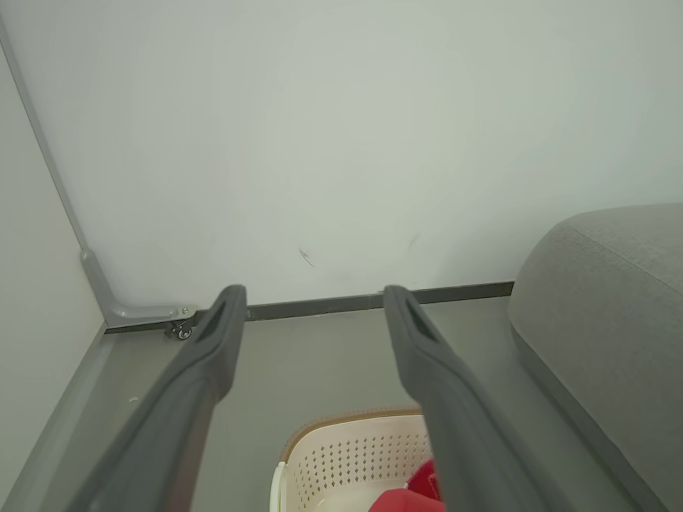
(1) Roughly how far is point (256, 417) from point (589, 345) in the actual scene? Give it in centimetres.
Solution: 57.3 cm.
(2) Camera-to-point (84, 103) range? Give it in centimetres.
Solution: 61.1 cm.
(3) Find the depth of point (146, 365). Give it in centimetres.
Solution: 76.7 cm.
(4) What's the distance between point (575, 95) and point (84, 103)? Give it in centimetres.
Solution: 99.2 cm.
